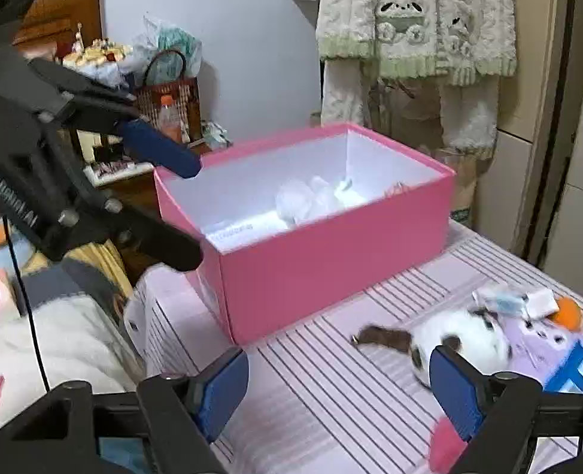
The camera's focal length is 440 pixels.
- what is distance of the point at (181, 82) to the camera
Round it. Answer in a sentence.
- The depth is 134cm.
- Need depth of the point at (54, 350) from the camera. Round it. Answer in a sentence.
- That's 71cm.
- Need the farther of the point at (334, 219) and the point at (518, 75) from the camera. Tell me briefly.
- the point at (518, 75)
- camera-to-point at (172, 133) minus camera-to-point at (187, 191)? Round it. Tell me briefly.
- About 67cm.
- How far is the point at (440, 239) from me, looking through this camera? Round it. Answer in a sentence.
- It's 51cm away.
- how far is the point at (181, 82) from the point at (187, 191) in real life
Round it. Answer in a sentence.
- I'd say 94cm.
